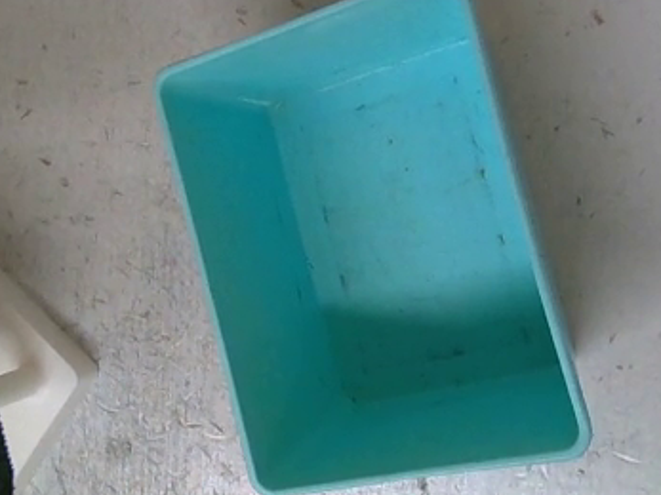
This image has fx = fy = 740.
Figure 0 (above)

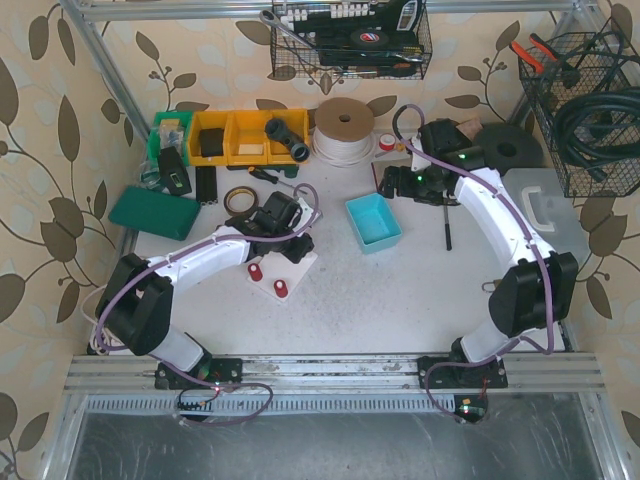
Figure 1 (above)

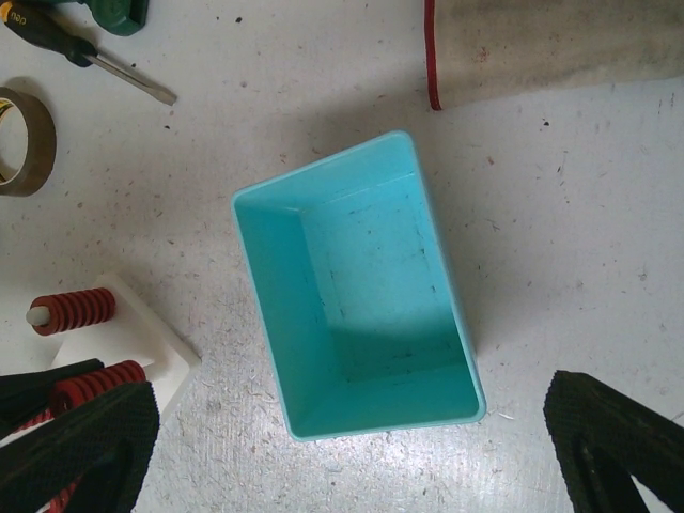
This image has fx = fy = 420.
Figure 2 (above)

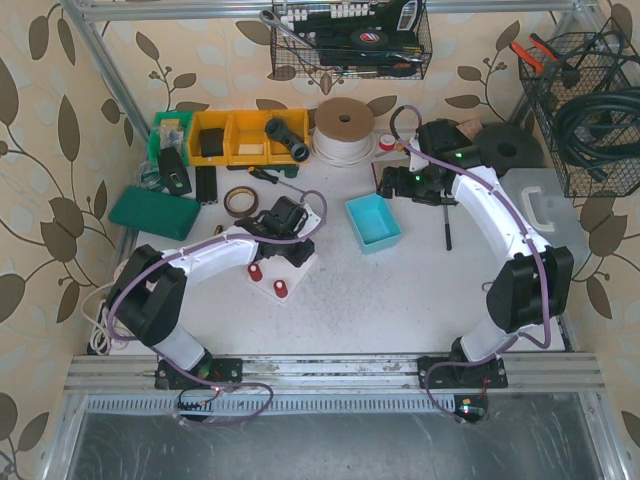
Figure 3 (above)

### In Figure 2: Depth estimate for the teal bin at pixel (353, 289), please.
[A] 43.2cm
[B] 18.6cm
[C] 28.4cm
[C] 28.4cm

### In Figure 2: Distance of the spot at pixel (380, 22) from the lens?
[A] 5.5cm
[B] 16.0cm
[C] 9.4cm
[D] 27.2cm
[D] 27.2cm

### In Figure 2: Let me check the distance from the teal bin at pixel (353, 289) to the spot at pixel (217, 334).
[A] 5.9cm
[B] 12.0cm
[B] 12.0cm

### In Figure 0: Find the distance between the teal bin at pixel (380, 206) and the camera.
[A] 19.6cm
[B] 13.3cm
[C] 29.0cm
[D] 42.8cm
[C] 29.0cm

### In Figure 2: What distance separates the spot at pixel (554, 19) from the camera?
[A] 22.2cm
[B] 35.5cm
[A] 22.2cm

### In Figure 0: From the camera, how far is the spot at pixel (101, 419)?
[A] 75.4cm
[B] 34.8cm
[B] 34.8cm

